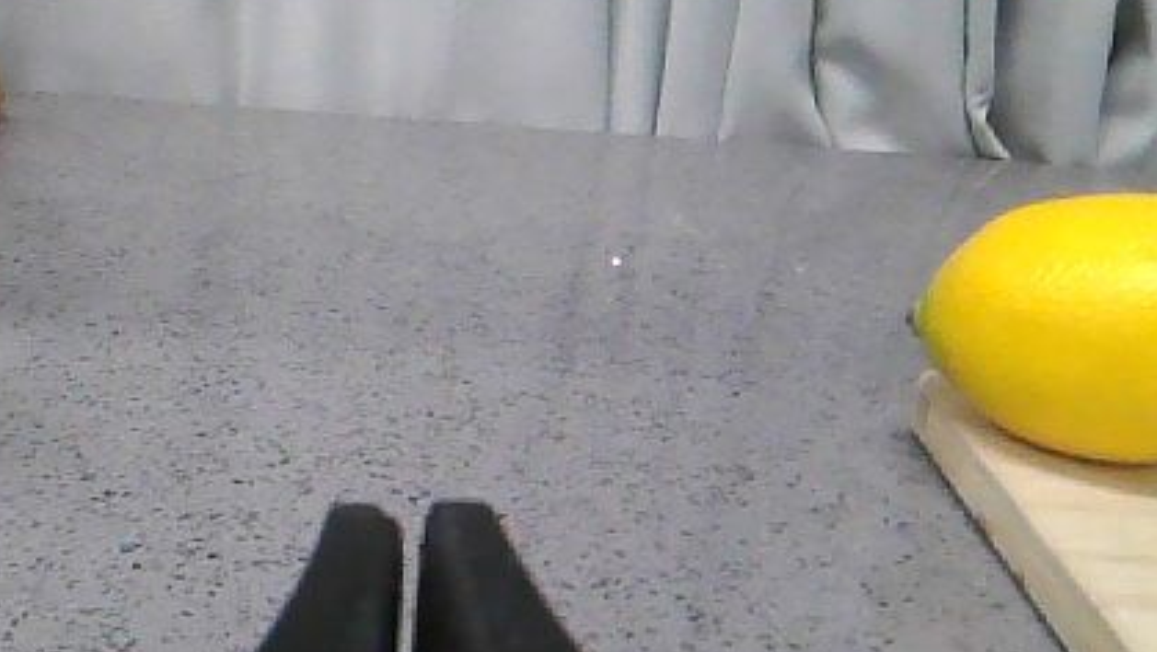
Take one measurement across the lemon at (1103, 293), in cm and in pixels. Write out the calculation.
Actual span ≈ 6.6 cm
Edge pixels: (1103, 194), (1103, 462)
Apparent span = 462 − 194 = 268 px
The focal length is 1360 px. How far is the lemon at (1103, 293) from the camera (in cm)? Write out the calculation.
Depth = focal length × actual span ÷ apparent span = 1360 × 6.6 ÷ 268 = 33.5 cm
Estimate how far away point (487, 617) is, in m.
0.092
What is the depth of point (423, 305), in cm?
47.0
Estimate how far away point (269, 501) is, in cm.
34.0
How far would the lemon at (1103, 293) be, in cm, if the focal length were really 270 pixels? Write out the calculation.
Depth = focal length × actual span ÷ apparent span = 270 × 6.6 ÷ 268 = 6.6 cm
